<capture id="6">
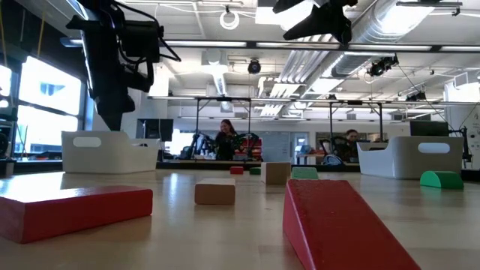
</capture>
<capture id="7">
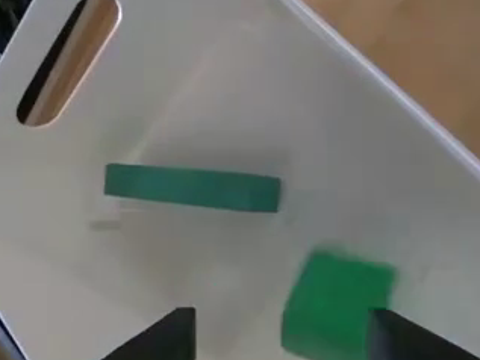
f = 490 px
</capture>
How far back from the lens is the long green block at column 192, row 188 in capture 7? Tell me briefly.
8 inches from the camera.
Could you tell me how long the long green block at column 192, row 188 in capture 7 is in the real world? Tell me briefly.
Best guess, 3 inches.
